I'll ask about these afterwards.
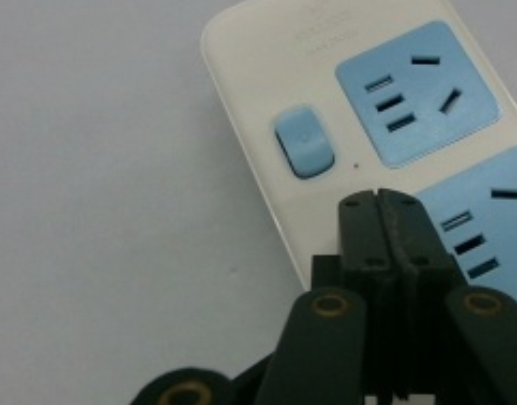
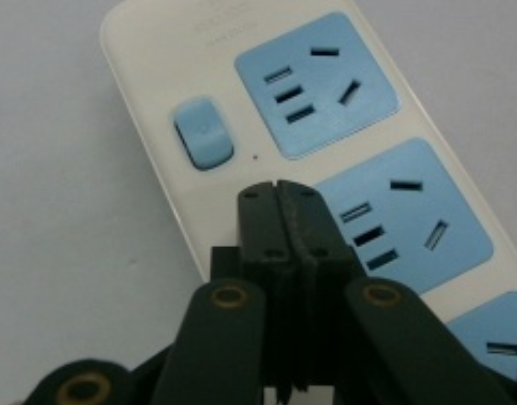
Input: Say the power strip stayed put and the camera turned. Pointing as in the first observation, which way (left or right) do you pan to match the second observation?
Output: right
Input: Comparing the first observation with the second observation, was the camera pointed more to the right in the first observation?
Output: no
